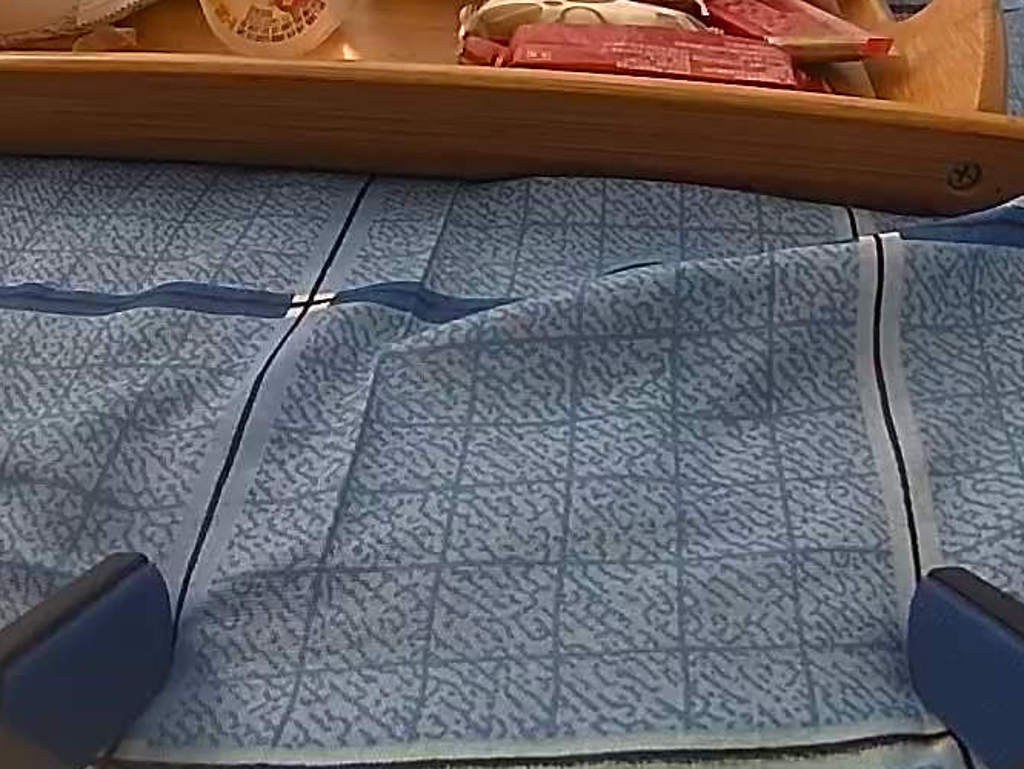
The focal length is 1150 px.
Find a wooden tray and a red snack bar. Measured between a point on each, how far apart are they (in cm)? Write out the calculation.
Wooden tray: at (927, 129), depth ~ 23.9 cm
Red snack bar: at (551, 46), depth ~ 26.6 cm
Difference across the image ~ 8.5 cm
Depth difference = 26.6 - 23.9 = 2.7 cm
Total distance = sqrt(difference across the image**2 + depth difference**2) = sqrt(8.5**2 + 2.7**2) = 8.9 cm
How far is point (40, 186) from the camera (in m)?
0.250
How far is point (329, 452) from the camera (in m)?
0.174
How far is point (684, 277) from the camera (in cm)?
19.8
